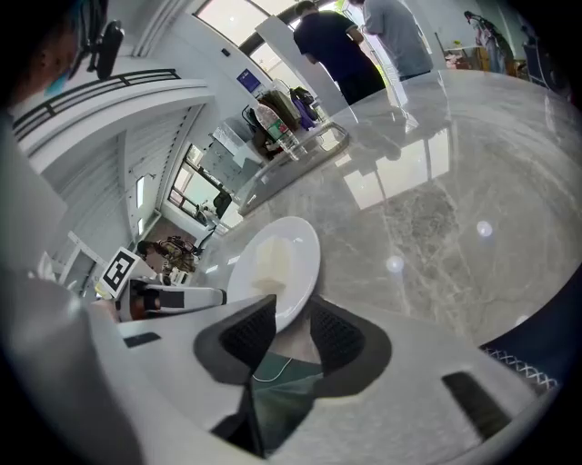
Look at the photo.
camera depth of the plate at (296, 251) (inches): 5.9
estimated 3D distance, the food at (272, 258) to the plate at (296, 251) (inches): 1.3
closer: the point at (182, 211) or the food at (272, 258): food at (272, 258)
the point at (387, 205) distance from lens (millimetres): 113
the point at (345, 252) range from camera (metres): 0.118
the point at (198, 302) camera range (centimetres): 12.4
